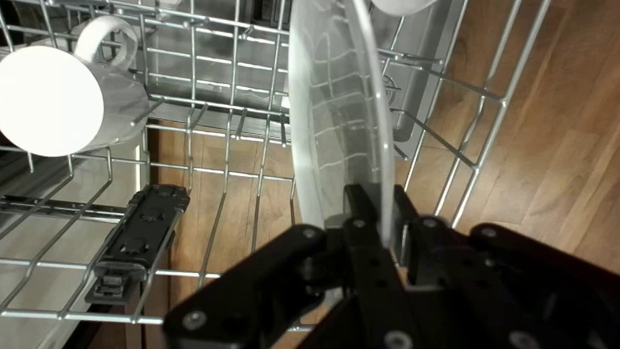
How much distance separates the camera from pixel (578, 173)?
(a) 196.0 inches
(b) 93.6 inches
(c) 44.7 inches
(c)
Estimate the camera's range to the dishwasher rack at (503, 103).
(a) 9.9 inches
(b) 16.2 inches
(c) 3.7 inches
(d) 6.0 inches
(a)
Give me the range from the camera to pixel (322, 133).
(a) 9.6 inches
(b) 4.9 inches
(a)
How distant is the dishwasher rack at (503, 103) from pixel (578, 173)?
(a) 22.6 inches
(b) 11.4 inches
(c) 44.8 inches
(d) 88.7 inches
(c)
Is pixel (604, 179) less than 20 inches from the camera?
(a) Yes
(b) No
(b)
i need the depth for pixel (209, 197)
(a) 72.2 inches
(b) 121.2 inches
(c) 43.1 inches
(c)
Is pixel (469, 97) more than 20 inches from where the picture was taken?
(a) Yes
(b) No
(a)
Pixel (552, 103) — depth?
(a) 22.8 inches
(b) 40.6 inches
(b)
